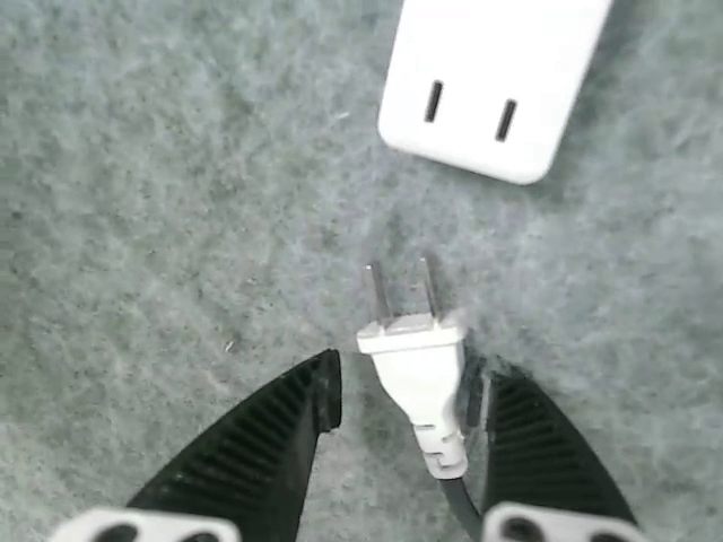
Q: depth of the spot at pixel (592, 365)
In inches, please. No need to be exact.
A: Approx. 4 inches
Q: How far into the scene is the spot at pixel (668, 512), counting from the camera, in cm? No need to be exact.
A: Approx. 12 centimetres
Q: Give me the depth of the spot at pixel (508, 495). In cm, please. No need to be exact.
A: Approx. 8 centimetres
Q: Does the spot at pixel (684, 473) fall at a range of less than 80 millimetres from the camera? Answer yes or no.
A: No
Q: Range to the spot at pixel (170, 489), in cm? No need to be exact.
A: Approx. 8 centimetres
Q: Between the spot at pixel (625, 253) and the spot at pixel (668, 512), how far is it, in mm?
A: Approx. 67 millimetres
